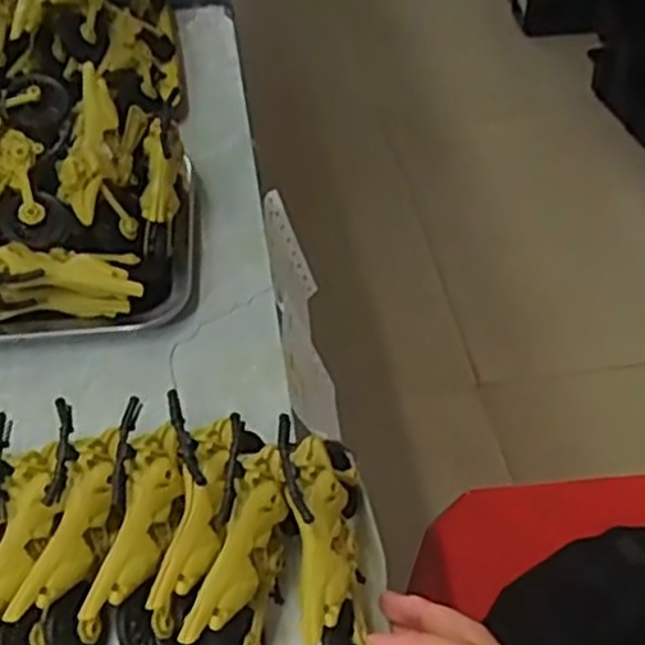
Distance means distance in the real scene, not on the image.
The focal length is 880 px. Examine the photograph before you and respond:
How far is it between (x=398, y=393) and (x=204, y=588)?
3.838ft

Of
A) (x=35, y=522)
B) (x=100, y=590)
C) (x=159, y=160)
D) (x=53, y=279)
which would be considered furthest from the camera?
(x=159, y=160)

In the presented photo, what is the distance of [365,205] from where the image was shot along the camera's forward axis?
182.3 centimetres

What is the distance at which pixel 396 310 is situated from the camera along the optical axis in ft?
5.248

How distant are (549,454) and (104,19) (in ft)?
3.586

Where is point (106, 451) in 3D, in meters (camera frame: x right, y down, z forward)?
(-0.100, 0.060, 0.405)

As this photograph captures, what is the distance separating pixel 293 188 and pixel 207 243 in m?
1.305

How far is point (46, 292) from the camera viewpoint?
1.663ft

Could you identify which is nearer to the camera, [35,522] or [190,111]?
[35,522]

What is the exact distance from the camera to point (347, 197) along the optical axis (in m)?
1.882

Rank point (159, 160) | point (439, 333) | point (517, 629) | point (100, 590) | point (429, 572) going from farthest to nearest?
point (439, 333), point (429, 572), point (517, 629), point (159, 160), point (100, 590)

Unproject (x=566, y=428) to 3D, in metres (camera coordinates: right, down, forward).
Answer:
(0.424, 0.184, 1.507)

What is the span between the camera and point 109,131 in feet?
1.768

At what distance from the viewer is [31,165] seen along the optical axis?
513 mm

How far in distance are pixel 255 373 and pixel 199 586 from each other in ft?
0.558

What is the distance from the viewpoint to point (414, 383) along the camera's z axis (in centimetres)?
152.4

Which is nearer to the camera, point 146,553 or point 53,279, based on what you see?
point 146,553

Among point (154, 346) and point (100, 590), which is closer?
point (100, 590)

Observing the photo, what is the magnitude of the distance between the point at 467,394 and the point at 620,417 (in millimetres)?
267

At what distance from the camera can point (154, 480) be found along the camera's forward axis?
1.301ft

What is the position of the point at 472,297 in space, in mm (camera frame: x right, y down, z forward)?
(279, -45, 1630)

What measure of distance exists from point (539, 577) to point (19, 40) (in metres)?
0.557

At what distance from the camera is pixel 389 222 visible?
5.853 ft
